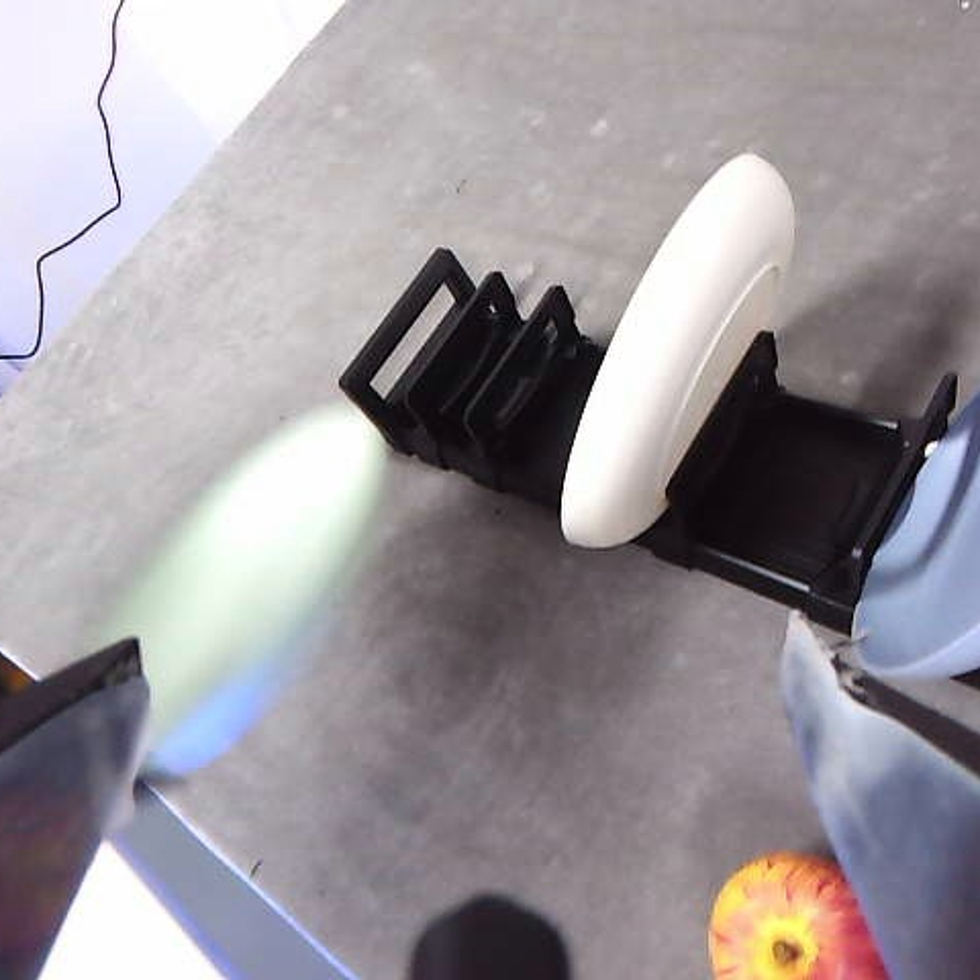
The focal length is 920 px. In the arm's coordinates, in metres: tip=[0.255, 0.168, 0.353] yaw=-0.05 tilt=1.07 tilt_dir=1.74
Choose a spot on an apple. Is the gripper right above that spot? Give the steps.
Apple: at (789, 919)
Spot straight below the gripper: below the image
Gap right in the image ≈ 0.023 m
Gap up in the image ≈ 0.021 m
Image right, in the arm's axes = (cos(yaw), sin(yaw)) = (cos(-0.05), sin(-0.05)) = (0.999, -0.050)
Image up, in the arm's axes = (-sin(yaw), cos(yaw)) = (0.050, 0.999)
Move = gap right × image right + gap up × image up = 0.023 × (0.999, -0.050) + 0.021 × (0.050, 0.999) = (0.024, 0.020) m
New position = tip + move = (0.255, 0.168) + (0.024, 0.020) = (0.279, 0.188) m
Length of the move = √(0.024² + 0.020²) = 0.031 m
Lined up (within 0.02 m)? 0.031 ≥ 0.02, so no
